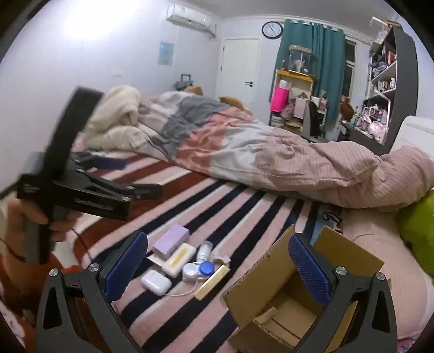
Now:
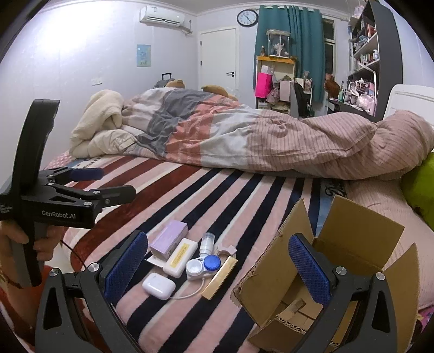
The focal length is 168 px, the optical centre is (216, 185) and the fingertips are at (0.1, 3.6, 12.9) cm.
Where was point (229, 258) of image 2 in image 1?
[223, 267]
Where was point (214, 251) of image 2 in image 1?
[210, 258]
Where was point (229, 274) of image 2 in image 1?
[220, 280]
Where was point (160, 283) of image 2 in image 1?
[158, 280]
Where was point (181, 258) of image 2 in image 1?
[180, 261]
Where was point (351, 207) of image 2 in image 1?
[336, 238]
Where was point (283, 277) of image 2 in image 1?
[266, 290]
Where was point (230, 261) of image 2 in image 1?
[223, 269]
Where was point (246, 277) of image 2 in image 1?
[235, 285]
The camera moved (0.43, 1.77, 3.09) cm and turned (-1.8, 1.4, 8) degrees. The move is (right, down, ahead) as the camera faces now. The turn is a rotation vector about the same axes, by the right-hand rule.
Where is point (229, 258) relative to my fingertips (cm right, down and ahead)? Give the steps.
Same point in image 1: (223, 267)
Lens distortion: small
Without the rotation = (223, 267) rotated by (1.8, -1.4, -8) degrees = (230, 259)
Disparity in x = 230 - 229 = 1 px, too small to triangulate
Depth by eye: about 27.2 cm
Right of the camera: about 2.4 cm
Down from the camera: about 12.8 cm
From the fingertips = (right, down, depth) - fingertips = (2.4, 12.8, 27.2) - (0.1, 3.6, 12.9) = (2.3, 9.2, 14.3) cm
Between the fingers? no
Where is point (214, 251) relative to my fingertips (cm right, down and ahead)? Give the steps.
Same point in image 1: (210, 258)
Lens distortion: small
Without the rotation = (210, 258) rotated by (1.8, -1.4, -8) degrees = (216, 252)
Disparity in x = 216 - 214 = 2 px, too small to triangulate
Depth by eye: about 30.7 cm
Right of the camera: about -0.3 cm
Down from the camera: about 12.7 cm
From the fingertips = (right, down, depth) - fingertips = (-0.3, 12.7, 30.7) - (0.1, 3.6, 12.9) = (-0.4, 9.1, 17.8) cm
Between the fingers? no
